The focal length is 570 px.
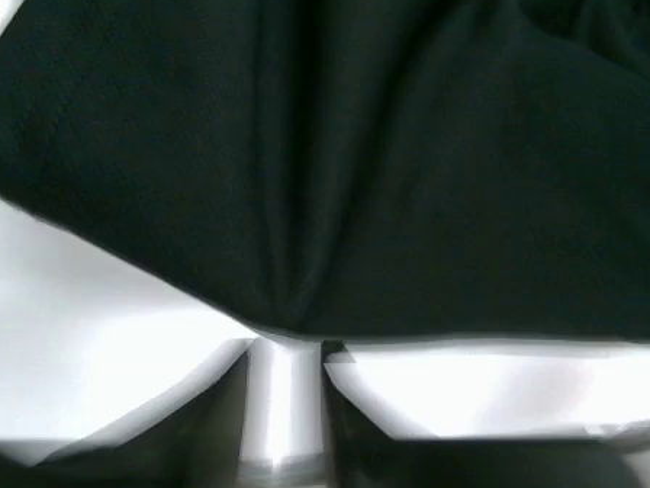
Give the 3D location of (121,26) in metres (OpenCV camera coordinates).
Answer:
(-0.086, -0.091, 0.243)

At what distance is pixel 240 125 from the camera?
0.259 metres

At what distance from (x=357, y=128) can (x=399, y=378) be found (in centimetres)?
24.9

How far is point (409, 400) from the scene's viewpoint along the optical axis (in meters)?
0.482

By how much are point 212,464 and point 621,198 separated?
1.086ft

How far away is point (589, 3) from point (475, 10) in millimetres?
85

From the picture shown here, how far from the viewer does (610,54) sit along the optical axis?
35.4cm

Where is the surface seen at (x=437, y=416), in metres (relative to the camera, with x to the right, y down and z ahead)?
(0.101, 0.155, 0.506)

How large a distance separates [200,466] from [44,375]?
0.942 ft

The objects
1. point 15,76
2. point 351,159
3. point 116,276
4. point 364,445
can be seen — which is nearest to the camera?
point 364,445

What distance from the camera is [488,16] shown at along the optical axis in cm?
31.8

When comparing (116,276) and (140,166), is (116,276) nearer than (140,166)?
No

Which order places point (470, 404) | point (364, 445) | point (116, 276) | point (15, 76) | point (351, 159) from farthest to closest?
point (470, 404) → point (116, 276) → point (351, 159) → point (15, 76) → point (364, 445)

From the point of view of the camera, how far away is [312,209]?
284 millimetres

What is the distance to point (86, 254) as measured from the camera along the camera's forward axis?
321 millimetres

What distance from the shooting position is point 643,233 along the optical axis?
1.170 ft

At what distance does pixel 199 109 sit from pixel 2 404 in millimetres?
217

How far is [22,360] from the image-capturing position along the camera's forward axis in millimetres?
320

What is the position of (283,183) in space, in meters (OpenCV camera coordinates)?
(-0.020, -0.029, 0.276)

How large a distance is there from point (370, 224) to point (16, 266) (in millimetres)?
194

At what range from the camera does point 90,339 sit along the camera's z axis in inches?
13.23

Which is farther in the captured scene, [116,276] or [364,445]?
[116,276]

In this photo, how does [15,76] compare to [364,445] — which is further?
[15,76]
